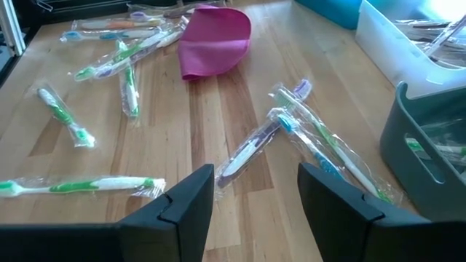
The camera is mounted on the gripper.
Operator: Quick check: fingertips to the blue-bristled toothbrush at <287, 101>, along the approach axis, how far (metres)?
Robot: 0.204
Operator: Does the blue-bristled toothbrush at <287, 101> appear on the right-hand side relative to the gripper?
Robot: yes
